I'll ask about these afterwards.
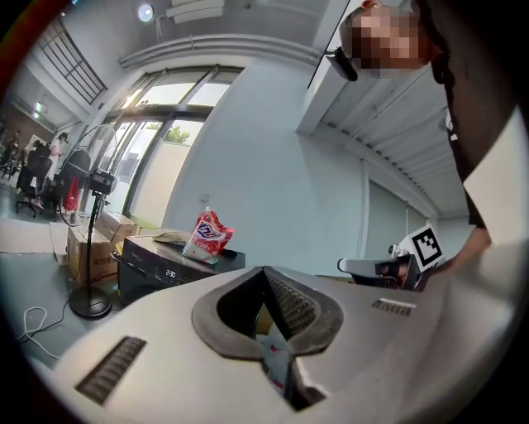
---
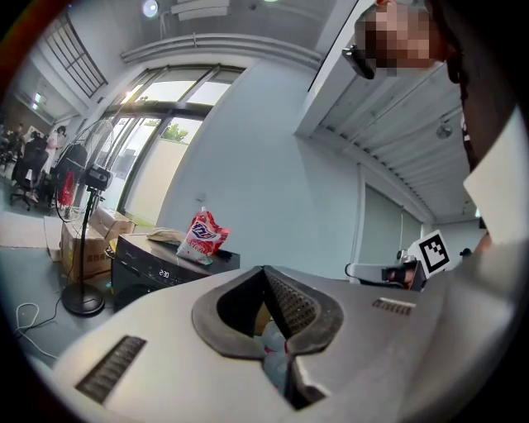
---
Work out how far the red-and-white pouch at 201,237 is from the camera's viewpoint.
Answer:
1.8 feet
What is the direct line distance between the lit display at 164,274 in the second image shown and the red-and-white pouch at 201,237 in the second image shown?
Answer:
0.7 feet
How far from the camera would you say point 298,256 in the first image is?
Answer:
4.1 feet
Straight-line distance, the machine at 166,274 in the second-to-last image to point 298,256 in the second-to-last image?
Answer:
3.8 feet
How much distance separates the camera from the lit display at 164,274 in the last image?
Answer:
1.2 feet
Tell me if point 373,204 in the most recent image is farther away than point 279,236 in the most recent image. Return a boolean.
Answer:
true
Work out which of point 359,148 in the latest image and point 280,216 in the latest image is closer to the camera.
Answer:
point 280,216 in the latest image
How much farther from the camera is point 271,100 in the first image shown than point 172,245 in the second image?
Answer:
3.0 feet
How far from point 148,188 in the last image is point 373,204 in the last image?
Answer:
11.6 feet
